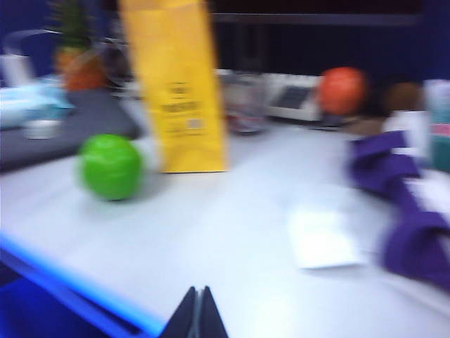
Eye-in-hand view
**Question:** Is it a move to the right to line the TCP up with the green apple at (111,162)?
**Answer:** Nope.

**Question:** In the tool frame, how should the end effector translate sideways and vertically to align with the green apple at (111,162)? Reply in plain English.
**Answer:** You'd move 132 mm left and 106 mm down.

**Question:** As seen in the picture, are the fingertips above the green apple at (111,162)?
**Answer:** Nope.

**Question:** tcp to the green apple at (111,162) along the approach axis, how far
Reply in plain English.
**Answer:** Approximately 254 mm.

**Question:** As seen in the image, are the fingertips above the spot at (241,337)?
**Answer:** Yep.

